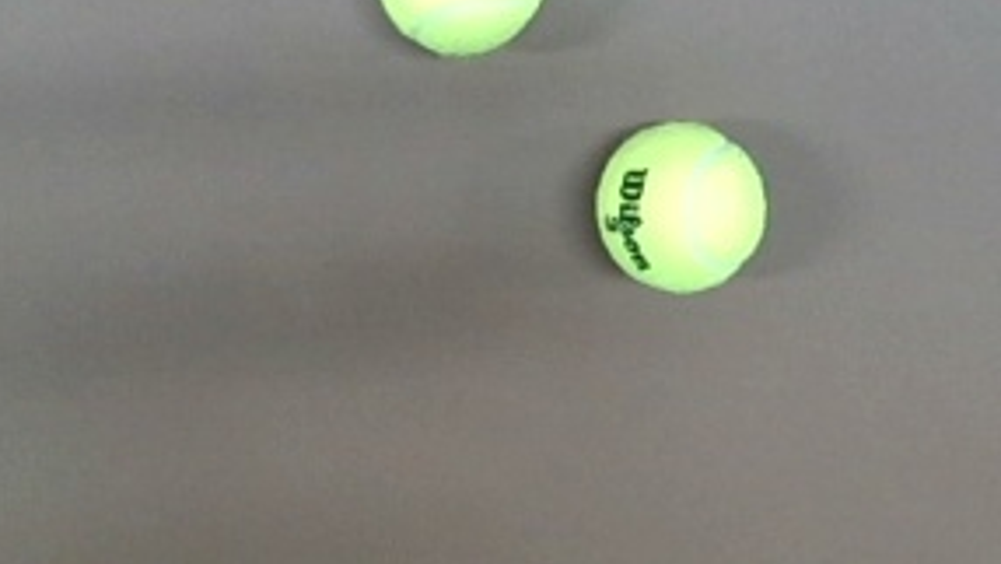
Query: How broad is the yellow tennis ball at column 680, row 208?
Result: About 0.066 m across.
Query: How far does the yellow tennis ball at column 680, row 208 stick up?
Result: It's 0.061 m tall.
